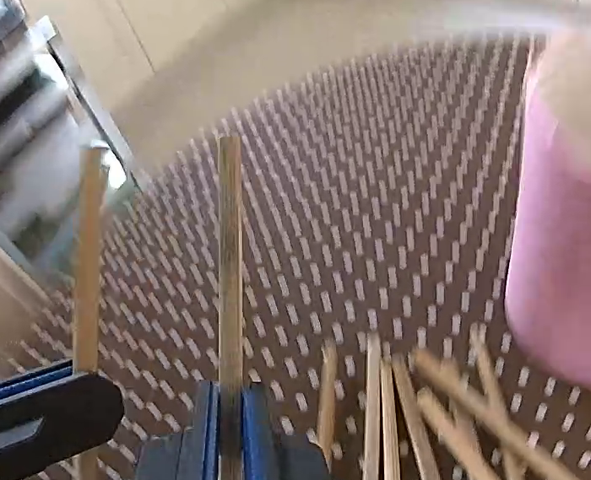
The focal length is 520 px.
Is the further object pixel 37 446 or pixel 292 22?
pixel 292 22

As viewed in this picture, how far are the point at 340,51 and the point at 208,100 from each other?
0.44 metres

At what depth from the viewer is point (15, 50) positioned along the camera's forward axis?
0.70m

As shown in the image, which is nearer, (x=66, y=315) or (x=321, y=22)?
(x=66, y=315)

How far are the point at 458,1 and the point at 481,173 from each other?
1638 millimetres

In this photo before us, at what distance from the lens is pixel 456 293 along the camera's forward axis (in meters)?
0.23

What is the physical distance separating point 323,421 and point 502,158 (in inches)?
6.59

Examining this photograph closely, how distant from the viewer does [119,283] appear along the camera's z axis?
0.28 metres

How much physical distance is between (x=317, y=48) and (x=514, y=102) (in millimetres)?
1422

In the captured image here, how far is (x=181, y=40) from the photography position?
171.5cm

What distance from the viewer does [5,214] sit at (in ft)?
2.58

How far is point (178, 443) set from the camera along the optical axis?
3.69 inches

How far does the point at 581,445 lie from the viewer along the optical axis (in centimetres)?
17.4

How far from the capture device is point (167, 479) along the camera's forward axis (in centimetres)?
8.3

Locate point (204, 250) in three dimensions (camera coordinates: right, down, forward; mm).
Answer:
(-48, 5, 278)

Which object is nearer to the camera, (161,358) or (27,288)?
(161,358)

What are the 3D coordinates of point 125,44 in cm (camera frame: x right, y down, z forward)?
(-52.7, -63.7, 153.4)

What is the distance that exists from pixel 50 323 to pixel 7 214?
2.059 feet

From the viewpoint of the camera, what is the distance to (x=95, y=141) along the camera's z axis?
2.876 ft

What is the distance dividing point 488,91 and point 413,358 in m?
0.18

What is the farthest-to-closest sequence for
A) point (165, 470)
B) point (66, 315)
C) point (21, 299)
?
point (21, 299), point (66, 315), point (165, 470)

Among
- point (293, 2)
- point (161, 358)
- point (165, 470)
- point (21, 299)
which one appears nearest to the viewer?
point (165, 470)

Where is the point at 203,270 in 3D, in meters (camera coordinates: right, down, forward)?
(-0.047, 0.016, 0.268)
